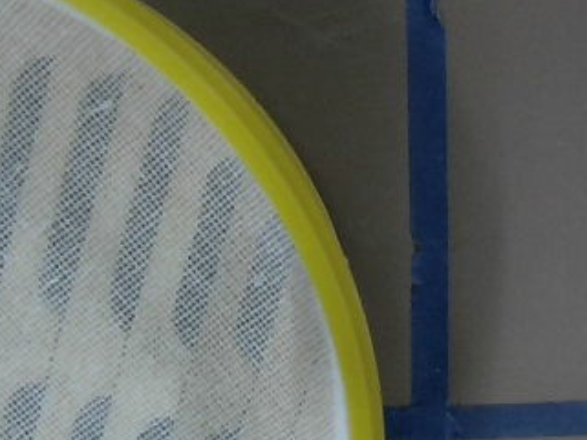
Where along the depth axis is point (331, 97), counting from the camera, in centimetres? Roughly 22 cm.
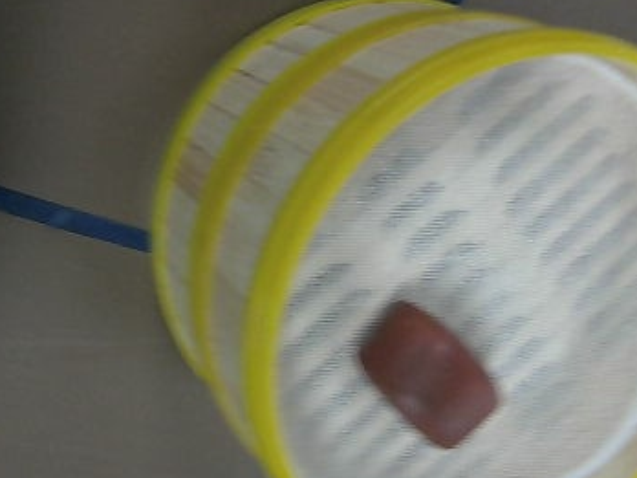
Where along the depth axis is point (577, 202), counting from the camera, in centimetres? Roughly 34 cm.
